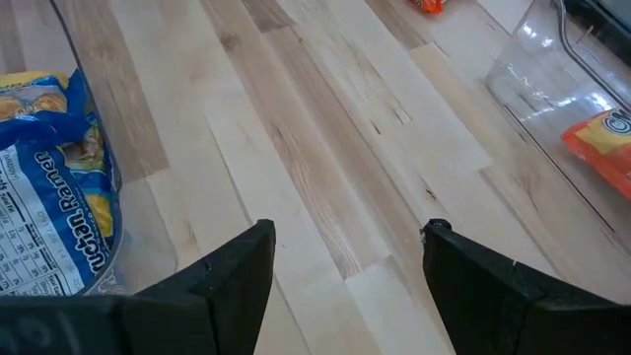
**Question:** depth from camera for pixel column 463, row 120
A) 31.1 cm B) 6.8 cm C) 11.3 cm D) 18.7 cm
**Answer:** A

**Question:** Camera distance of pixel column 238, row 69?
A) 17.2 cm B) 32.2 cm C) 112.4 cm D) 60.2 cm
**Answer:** B

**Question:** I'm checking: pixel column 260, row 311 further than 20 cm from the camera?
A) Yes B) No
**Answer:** B

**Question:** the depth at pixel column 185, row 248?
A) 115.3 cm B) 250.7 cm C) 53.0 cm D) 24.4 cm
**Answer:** D

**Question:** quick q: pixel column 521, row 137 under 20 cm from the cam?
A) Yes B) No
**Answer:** B

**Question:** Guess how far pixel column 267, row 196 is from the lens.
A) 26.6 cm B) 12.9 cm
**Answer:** A

